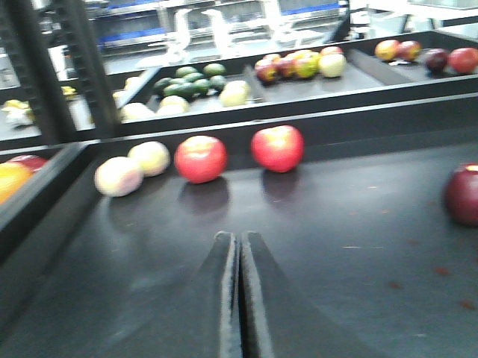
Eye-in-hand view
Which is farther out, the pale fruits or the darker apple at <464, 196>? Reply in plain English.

the pale fruits

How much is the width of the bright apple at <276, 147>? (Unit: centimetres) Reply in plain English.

I'd estimate 10.4 centimeters.

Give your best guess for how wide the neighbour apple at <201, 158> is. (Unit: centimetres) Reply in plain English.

Approximately 10.6 centimeters.

